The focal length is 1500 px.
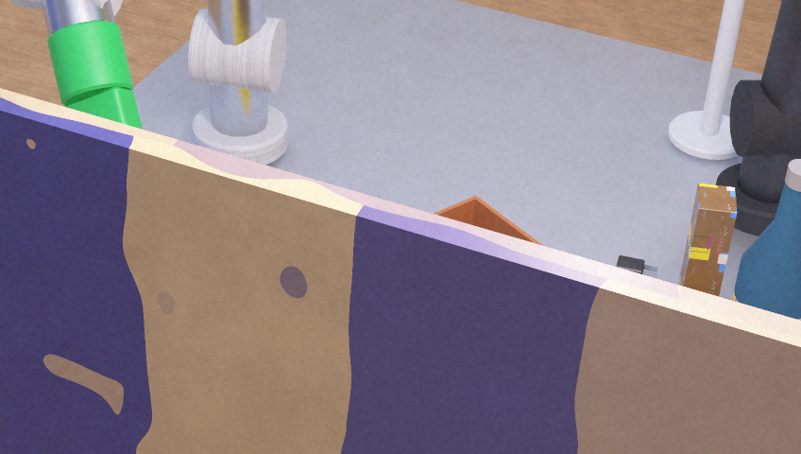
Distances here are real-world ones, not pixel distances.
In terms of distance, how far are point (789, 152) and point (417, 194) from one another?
17.50 inches

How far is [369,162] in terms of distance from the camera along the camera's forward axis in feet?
6.21

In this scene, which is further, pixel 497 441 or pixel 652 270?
pixel 652 270

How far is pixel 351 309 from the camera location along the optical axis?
0.82 metres

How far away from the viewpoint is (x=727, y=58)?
6.187 ft

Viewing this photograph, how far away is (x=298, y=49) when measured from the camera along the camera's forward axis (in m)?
2.12

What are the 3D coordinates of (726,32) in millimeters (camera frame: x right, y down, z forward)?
(405, -241, 1866)

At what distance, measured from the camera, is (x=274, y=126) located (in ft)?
6.19

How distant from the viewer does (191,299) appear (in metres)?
0.87

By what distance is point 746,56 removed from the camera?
3841 mm

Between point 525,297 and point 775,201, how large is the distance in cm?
109.9

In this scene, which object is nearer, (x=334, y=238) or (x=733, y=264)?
(x=334, y=238)

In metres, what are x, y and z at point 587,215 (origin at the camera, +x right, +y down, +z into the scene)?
(0.226, -0.014, 1.821)

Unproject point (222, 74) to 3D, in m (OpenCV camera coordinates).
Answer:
(-0.214, -0.183, 1.801)

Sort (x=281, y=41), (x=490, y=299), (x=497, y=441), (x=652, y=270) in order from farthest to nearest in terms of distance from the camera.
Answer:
1. (x=281, y=41)
2. (x=652, y=270)
3. (x=497, y=441)
4. (x=490, y=299)

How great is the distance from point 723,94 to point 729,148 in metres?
0.07

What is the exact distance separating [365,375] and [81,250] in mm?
187

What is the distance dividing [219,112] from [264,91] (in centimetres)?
6.8

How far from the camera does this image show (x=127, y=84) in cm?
152.2

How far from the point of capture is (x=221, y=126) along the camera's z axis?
1.86m

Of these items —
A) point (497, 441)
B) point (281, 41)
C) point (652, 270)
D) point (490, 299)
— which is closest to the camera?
point (490, 299)

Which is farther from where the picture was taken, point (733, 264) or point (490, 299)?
point (733, 264)

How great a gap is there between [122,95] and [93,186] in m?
0.67
